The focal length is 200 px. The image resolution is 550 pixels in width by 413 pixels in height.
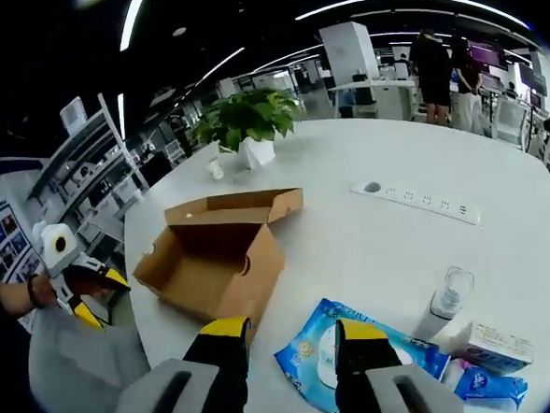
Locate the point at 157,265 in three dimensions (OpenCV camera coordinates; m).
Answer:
(-0.279, 0.130, 0.388)

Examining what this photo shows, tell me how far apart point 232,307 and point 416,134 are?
0.797 metres

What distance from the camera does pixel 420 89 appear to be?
63.70 inches

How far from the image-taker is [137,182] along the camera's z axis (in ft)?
6.486

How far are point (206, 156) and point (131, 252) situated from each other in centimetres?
87.5

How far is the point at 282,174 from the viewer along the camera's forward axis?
24.25 inches

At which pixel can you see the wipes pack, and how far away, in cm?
(313,346), 17.3 cm

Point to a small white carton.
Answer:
[497,346]

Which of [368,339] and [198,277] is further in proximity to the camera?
[198,277]

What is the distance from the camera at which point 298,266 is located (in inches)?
12.44

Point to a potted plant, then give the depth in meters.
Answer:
(250, 126), 0.608 meters

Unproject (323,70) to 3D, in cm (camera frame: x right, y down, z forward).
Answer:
(128.4, -400.0, 462.7)

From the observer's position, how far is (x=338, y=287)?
0.258 m

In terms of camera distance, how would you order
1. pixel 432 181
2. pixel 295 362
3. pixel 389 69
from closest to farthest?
pixel 295 362 < pixel 432 181 < pixel 389 69

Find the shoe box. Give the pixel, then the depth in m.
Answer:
(218, 257), 0.404 m

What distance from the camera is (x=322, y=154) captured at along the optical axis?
0.641m

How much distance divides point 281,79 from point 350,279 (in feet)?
21.234

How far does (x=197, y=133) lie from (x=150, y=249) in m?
0.435

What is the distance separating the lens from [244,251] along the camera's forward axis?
36.7 centimetres

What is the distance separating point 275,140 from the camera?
0.973 m

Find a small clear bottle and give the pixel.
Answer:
(445, 299)

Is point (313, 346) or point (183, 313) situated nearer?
point (313, 346)

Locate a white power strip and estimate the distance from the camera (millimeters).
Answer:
(419,199), 327 millimeters
